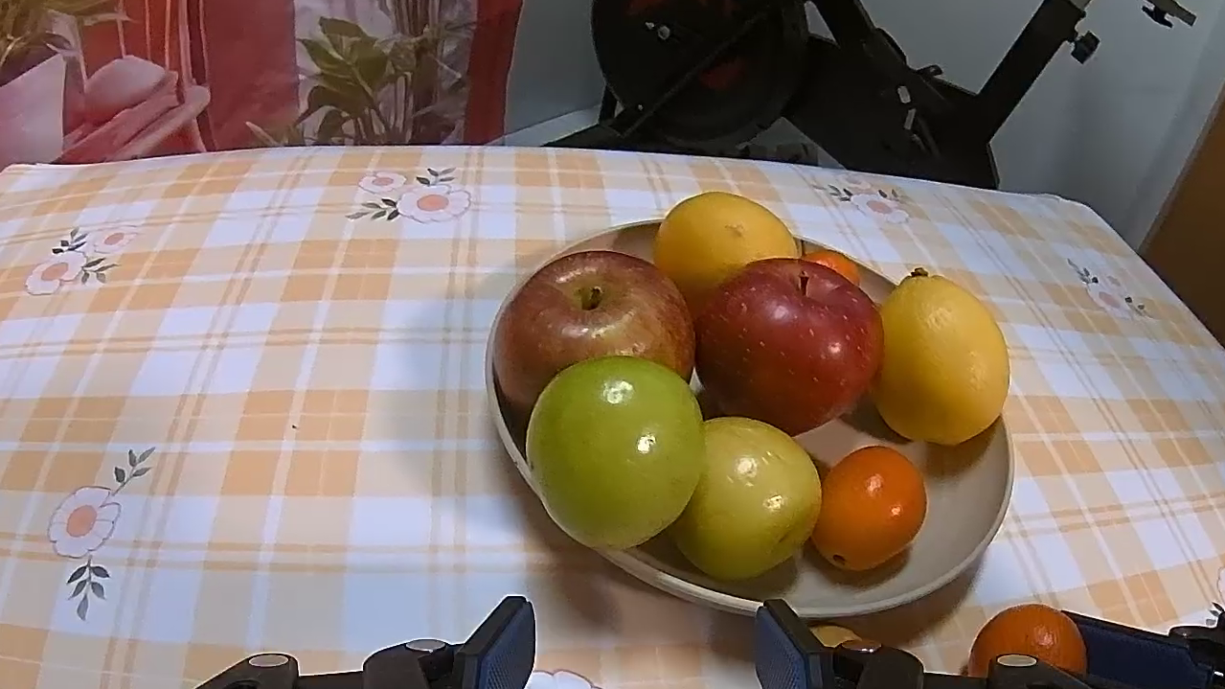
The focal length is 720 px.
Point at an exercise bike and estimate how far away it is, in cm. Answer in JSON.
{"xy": [705, 44], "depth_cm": 117.3}
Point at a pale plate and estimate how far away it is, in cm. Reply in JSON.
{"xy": [966, 476], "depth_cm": 25.1}
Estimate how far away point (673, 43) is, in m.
1.216
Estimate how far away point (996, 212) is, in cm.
46.1
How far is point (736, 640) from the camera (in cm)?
21.2
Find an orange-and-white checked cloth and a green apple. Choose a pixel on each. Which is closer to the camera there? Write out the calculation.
Orange-and-white checked cloth: pixel (189, 424), depth ≈ 23.1 cm
Green apple: pixel (615, 429), depth ≈ 16.9 cm
Comparison: 16.9 < 23.1
Closer: green apple
